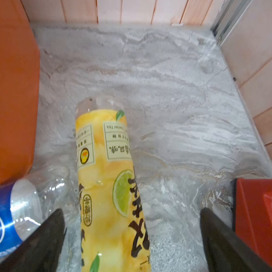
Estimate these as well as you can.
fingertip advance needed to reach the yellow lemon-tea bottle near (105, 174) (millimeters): 58
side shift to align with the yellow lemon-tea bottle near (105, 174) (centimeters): 2.4 left
